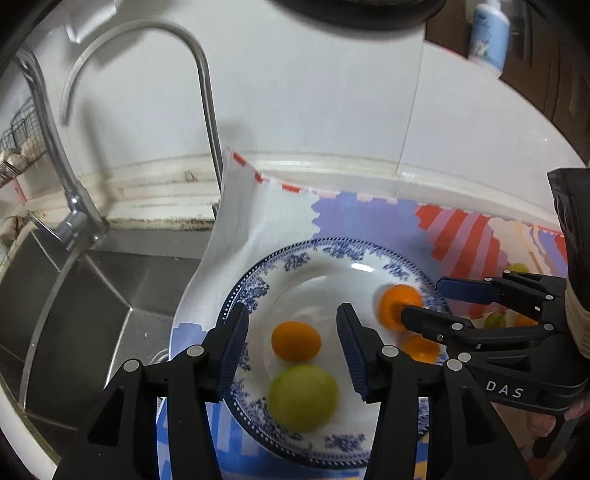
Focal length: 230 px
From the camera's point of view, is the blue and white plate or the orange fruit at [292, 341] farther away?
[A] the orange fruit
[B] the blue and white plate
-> B
